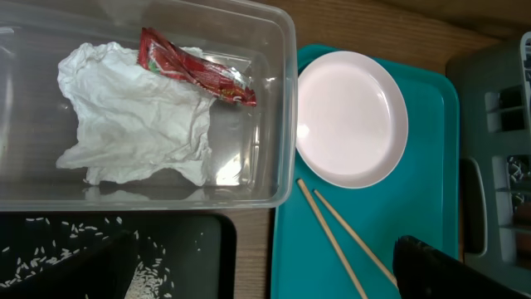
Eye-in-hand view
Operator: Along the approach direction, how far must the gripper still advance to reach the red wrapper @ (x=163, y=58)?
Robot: Around 225 millimetres forward.
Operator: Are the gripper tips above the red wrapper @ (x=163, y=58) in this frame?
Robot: No.
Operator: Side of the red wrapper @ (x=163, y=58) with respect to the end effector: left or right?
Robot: That's left.
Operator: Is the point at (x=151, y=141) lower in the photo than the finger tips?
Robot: No.
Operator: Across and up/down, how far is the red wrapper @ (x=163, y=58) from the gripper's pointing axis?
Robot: Shift 109 millimetres left and 35 millimetres up.
